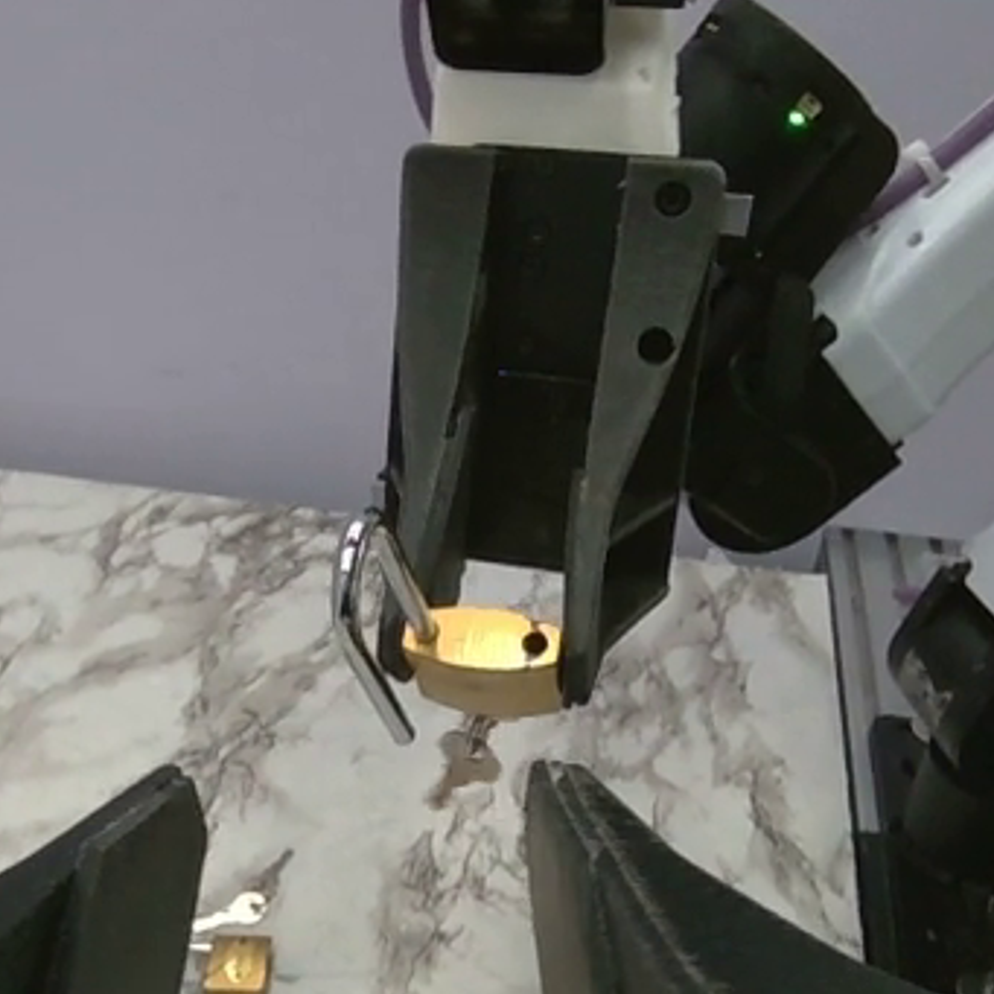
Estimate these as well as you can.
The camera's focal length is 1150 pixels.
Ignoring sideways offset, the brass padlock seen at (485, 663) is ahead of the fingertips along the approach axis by 5.3 cm.
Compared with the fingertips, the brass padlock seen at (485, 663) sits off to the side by 2.1 cm to the right.
